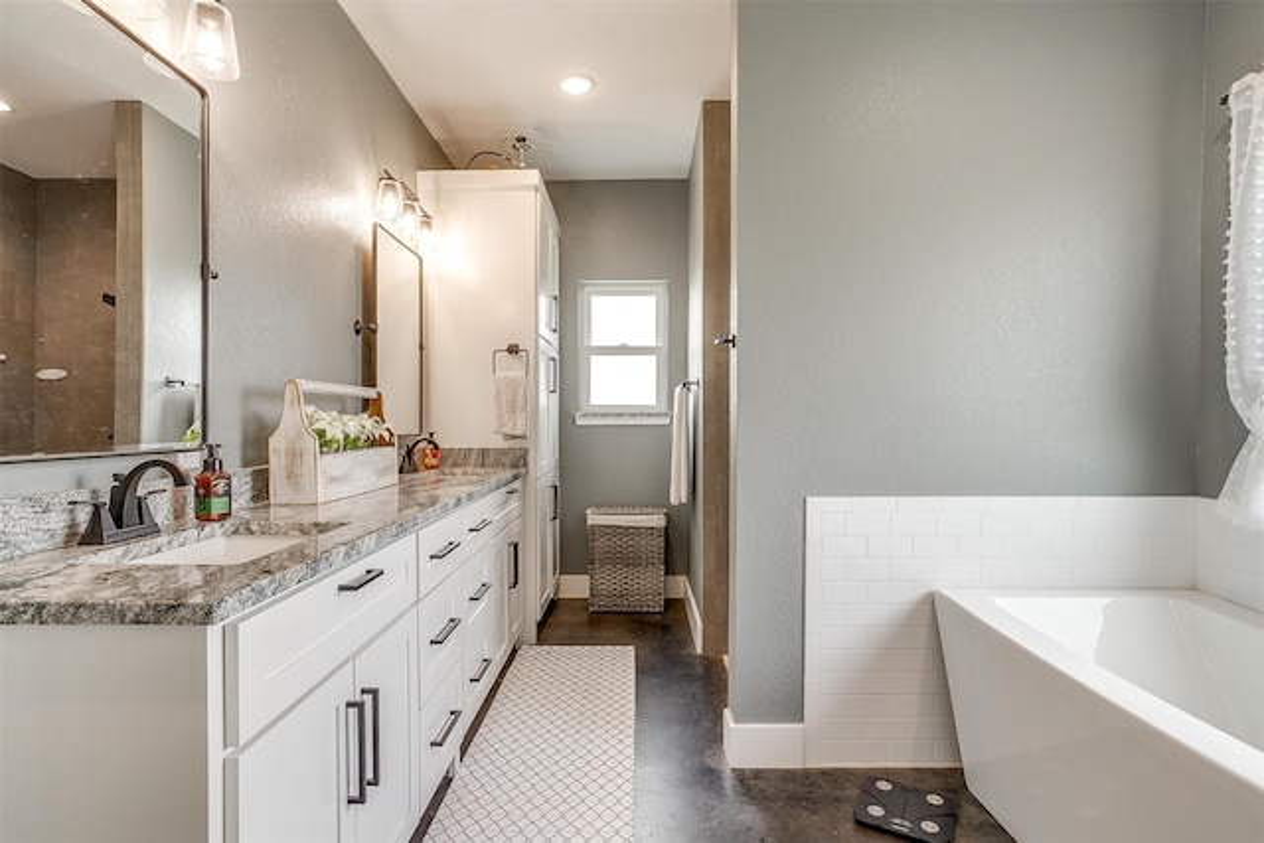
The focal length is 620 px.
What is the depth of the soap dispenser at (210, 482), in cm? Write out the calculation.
Edges: (212, 444), (212, 521)
Actual span ≈ 18.7 cm
Apparent span = 521 - 444 = 77 px
Distance = focal length × actual span / apparent span = 620 × 18.7 / 77 = 150.6 cm
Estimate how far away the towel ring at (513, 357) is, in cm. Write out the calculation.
Edges: (490, 358), (530, 358)
Actual span ≈ 19.7 cm
Apparent span = 530 - 490 = 40 px
Distance = focal length × actual span / apparent span = 620 × 19.7 / 40 = 305.4 cm
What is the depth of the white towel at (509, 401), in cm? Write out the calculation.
Edges: (510, 372), (511, 437)
Actual span ≈ 31.8 cm
Apparent span = √((511 - 510)² + (437 - 372)²) = 65 px
Distance = focal length × actual span / apparent span = 620 × 31.8 / 65 = 303.3 cm
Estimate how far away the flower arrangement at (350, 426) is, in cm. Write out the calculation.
Edges: (310, 428), (395, 436)
Actual span ≈ 28.3 cm
Apparent span = √((395 - 310)² + (436 - 428)²) = 85 px
Distance = focal length × actual span / apparent span = 620 × 28.3 / 85 = 206.4 cm
